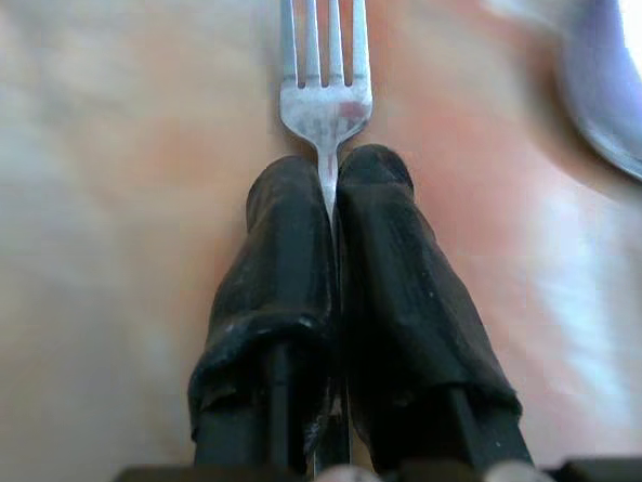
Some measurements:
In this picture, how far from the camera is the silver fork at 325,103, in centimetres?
Its depth is about 11.0 cm.

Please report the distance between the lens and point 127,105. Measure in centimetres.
About 11.3 cm.

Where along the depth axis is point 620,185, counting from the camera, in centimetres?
About 10.3 cm from the camera.

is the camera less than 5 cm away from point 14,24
no

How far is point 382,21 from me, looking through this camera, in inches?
Somewhere near 4.6 in.

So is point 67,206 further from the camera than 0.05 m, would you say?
yes

